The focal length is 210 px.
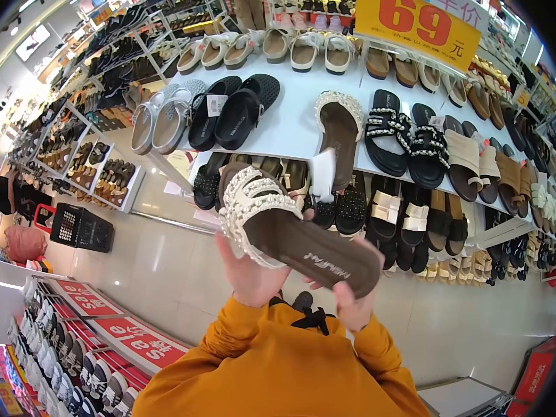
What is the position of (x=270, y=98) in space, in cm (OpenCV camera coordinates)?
(-1.4, -23.8, 41.8)

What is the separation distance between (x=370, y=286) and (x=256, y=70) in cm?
57.4

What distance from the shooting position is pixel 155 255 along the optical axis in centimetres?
168.8

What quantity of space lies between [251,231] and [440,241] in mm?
669

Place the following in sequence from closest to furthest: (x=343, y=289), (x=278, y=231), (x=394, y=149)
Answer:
(x=343, y=289) < (x=278, y=231) < (x=394, y=149)

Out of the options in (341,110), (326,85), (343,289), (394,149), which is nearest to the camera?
(343,289)

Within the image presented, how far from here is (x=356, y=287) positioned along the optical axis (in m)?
0.221

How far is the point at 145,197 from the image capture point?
185.2 cm

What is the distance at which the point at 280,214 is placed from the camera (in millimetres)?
254

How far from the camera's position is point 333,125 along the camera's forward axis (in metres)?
0.389

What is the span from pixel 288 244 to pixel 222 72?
21.58 inches

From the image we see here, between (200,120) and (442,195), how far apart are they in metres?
0.816

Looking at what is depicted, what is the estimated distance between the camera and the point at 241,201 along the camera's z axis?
22.3 cm

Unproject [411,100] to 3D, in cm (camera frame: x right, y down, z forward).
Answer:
(34.7, -28.0, 42.0)

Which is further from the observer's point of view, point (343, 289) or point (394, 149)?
point (394, 149)

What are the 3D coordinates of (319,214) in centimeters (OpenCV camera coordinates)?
(12.4, 1.8, 62.5)

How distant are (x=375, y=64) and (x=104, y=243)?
2303 mm

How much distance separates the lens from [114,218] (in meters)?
1.692

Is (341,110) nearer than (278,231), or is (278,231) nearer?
(278,231)

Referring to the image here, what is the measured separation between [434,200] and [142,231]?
214.5cm

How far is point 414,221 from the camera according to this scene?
1.854 feet

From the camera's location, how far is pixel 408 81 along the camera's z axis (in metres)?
0.422

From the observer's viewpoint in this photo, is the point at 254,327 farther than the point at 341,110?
No
